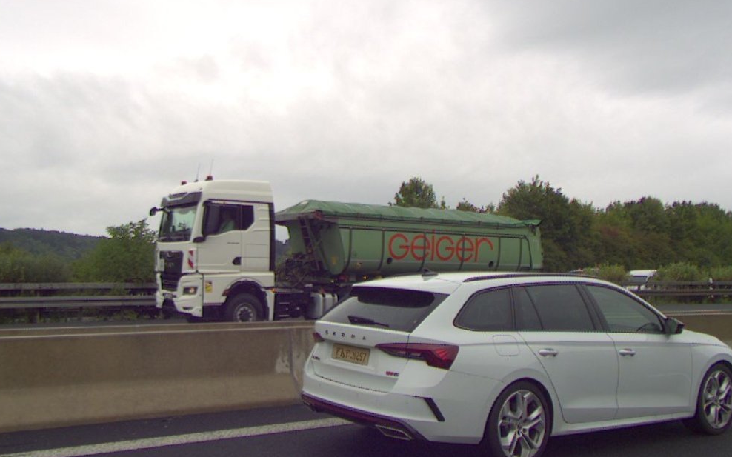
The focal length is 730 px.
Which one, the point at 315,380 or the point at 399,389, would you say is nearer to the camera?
the point at 315,380

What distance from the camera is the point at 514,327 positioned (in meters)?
5.71

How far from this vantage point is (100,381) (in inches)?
266

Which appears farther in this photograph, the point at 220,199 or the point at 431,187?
the point at 431,187

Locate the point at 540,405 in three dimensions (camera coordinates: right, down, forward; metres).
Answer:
(1.33, 1.33, 5.84)

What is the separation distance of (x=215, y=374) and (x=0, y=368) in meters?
2.47

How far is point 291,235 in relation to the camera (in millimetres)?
18035

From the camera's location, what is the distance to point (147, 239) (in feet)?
77.7

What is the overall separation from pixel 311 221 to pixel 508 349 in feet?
42.6

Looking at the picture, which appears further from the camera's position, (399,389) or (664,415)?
(664,415)

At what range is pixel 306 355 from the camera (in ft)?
15.5

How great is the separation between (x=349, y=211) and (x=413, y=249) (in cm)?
219

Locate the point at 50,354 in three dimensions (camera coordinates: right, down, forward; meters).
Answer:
(-2.96, 1.13, 6.48)

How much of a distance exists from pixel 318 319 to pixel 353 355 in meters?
0.32

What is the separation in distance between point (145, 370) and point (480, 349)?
3.47 metres

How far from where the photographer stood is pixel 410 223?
20.3 metres

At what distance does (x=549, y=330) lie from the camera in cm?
658

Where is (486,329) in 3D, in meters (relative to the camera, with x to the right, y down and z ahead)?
(0.89, 0.74, 5.63)

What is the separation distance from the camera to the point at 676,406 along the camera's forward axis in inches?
277

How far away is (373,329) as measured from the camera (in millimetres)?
4905

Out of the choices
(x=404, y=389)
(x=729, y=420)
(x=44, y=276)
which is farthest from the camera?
(x=44, y=276)

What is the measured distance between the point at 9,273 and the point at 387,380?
19480mm

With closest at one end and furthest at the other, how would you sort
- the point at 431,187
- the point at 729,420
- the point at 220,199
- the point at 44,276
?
the point at 729,420 → the point at 220,199 → the point at 44,276 → the point at 431,187
